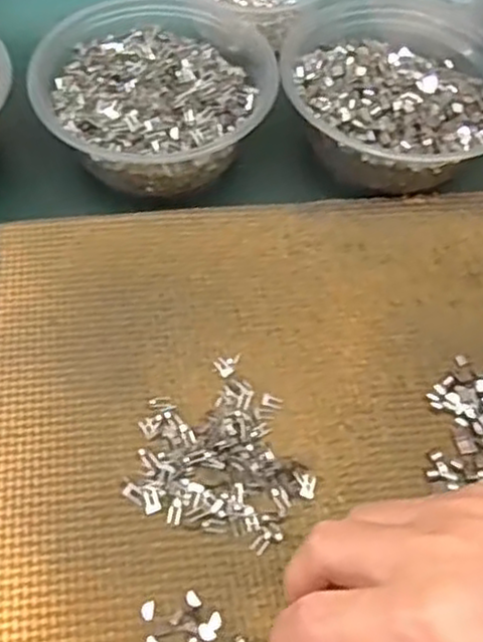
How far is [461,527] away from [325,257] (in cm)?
18.7

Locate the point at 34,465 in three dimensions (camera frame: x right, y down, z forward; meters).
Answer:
(-0.094, 0.065, 0.333)

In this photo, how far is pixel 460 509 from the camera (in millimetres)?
259

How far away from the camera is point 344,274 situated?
39.8 centimetres

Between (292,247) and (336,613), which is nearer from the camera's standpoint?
(336,613)

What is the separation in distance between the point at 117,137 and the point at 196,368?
0.439ft

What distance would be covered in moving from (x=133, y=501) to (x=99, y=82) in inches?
9.14

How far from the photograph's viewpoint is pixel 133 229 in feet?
1.32

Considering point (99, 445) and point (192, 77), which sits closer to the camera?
point (99, 445)

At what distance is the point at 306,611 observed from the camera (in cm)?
25.5

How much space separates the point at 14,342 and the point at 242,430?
0.403 feet

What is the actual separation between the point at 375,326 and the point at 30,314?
178 millimetres

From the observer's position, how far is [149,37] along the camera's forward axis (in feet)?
1.39

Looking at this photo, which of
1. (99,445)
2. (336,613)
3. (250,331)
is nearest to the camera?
(336,613)

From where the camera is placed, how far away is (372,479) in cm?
33.9

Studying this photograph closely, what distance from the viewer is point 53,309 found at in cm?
37.6

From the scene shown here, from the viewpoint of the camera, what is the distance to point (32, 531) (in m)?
0.32

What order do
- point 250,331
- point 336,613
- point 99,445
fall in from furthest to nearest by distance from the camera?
point 250,331, point 99,445, point 336,613

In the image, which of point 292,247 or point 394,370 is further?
point 292,247

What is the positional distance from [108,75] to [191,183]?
0.264 ft

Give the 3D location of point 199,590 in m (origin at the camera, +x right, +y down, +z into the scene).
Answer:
(-0.017, 0.110, 0.310)

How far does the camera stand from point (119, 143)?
1.272ft

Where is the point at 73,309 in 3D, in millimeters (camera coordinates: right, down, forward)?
(-87, -6, 376)
